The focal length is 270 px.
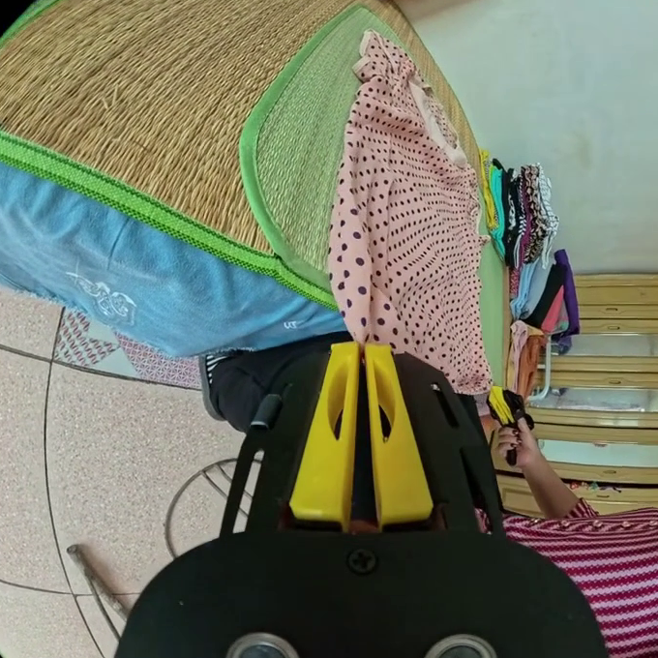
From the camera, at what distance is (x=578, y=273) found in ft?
5.399

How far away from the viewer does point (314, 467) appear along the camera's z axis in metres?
0.069

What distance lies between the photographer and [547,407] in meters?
1.568

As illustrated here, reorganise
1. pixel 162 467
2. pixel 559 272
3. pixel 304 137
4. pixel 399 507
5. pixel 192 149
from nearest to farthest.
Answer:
pixel 399 507 → pixel 192 149 → pixel 304 137 → pixel 162 467 → pixel 559 272

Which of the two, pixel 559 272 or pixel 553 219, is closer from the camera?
pixel 553 219

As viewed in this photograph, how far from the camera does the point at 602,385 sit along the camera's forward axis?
4.325 ft

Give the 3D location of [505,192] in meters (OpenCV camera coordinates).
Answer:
(0.739, -0.621, 0.942)

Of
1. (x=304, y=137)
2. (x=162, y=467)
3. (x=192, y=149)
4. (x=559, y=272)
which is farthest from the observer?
(x=559, y=272)

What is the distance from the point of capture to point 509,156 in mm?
977

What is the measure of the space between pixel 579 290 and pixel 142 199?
2.577 meters

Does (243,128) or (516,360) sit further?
(516,360)

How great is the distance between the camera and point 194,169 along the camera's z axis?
172 mm

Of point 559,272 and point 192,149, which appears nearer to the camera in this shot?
point 192,149

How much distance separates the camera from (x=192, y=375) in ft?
2.428

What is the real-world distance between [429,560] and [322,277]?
245mm

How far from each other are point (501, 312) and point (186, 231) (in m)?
1.348

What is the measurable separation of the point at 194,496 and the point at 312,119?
3.178 ft

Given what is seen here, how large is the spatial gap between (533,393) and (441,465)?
2.197m

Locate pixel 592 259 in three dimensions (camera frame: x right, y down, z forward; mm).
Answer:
(1997, -610, 1426)

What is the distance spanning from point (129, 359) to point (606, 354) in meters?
2.717

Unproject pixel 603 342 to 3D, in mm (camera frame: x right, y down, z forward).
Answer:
(2082, 38, 1388)

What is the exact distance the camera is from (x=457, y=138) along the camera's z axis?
0.682 m

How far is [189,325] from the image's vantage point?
10.90 inches
